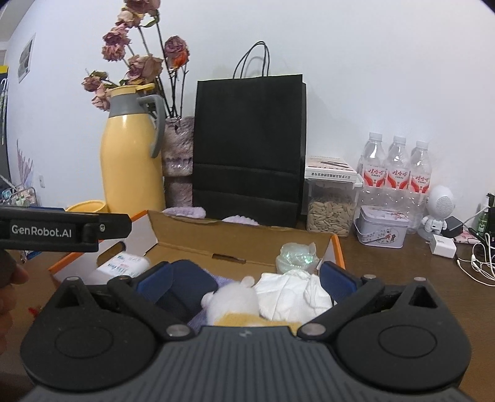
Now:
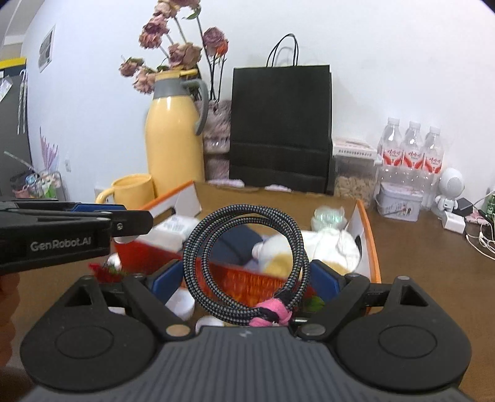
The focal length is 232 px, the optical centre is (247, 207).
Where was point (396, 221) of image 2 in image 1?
[378, 249]
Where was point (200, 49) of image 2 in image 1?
[161, 60]
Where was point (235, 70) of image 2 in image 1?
[199, 83]
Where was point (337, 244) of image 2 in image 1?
[305, 292]
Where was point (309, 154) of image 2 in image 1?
[279, 177]
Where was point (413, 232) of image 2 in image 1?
[398, 260]
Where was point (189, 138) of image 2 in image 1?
[145, 161]
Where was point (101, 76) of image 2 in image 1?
[72, 90]
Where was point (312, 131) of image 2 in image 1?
[283, 151]
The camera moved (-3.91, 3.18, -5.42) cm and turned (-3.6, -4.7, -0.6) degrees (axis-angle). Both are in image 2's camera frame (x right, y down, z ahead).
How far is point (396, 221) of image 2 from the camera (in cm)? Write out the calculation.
Match in image 1: (378, 249)
Lens distortion: too large to triangulate
Estimated depth ~ 44.3 cm
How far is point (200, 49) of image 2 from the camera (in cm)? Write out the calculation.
Match in image 1: (161, 60)
Lens distortion: too large to triangulate
Estimated depth ~ 46.0 cm
